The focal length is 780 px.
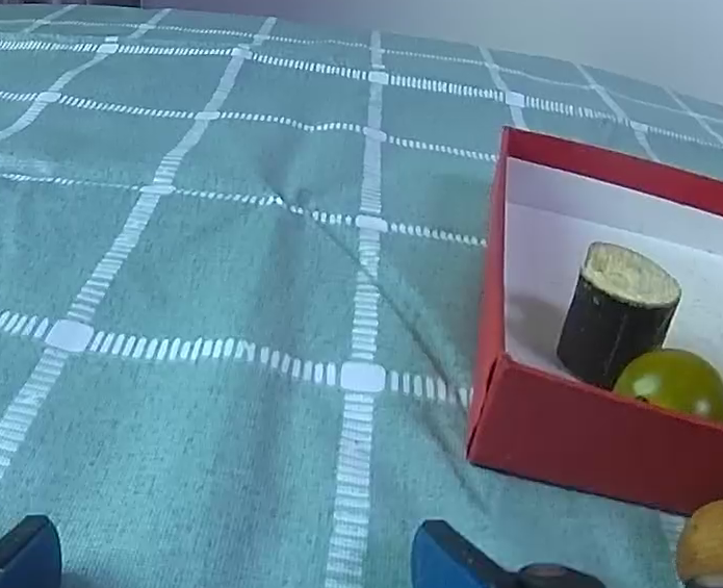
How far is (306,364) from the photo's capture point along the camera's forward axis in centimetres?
22.6

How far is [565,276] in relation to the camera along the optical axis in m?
0.296

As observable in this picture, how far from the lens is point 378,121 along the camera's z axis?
42.5 cm

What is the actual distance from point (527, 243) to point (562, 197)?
0.137 ft

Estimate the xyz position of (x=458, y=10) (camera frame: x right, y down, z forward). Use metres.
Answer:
(0.158, -0.432, 1.133)

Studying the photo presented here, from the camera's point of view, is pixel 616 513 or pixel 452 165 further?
pixel 452 165

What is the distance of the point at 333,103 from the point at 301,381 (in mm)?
257

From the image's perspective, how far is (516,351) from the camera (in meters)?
0.248

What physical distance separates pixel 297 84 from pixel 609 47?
2.609 feet

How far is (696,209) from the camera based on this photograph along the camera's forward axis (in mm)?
337

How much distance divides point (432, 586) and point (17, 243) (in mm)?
202

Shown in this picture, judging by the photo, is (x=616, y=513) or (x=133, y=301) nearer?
(x=616, y=513)

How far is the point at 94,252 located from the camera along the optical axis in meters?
0.262

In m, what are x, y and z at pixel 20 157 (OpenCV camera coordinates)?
(-0.152, -0.064, 0.323)

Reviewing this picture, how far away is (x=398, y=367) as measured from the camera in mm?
232

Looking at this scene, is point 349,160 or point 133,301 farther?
point 349,160

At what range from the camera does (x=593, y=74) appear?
25.09 inches
